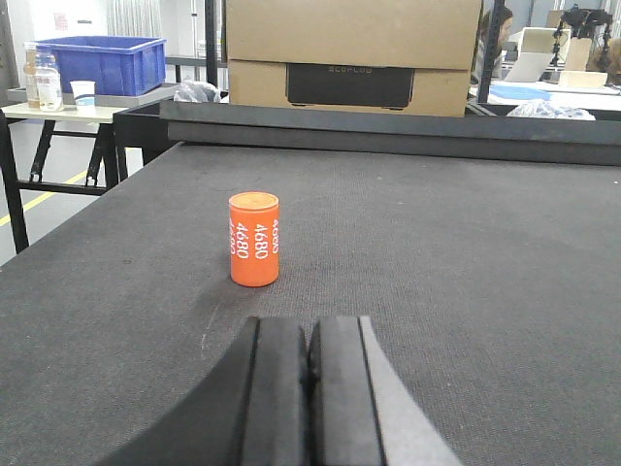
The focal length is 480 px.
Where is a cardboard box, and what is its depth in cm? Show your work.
Pixel: (356, 55)
Edge pixels: (229, 58), (472, 58)
Size in pixels = 472 - 229 = 243 px
True size ≈ 45.9 cm
Distance = focal length * true size / size in pixels = 480 * 45.9 / 243 = 90.7 cm
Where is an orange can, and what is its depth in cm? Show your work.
Pixel: (253, 211)
Edge pixels: (254, 192), (254, 285)
Size in pixels = 285 - 192 = 93 px
True size ≈ 8.7 cm
Distance = focal length * true size / size in pixels = 480 * 8.7 / 93 = 44.9 cm
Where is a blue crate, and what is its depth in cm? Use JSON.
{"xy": [123, 65], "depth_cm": 150.7}
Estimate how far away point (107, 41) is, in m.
1.84
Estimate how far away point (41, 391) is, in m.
0.32
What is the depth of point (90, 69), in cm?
151.2
